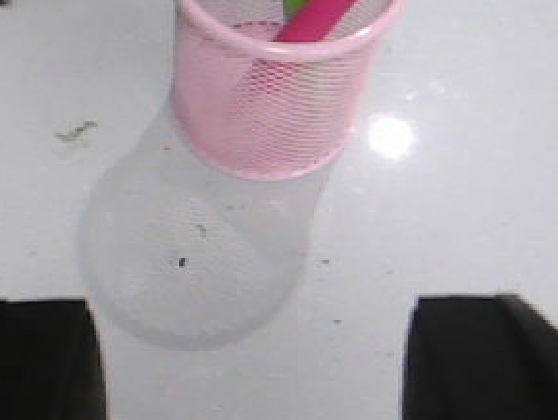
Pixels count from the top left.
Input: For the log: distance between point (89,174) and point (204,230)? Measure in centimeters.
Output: 5.4 centimeters
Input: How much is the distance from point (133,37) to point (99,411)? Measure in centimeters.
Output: 32.8 centimeters
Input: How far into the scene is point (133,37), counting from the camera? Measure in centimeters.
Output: 42.2 centimeters
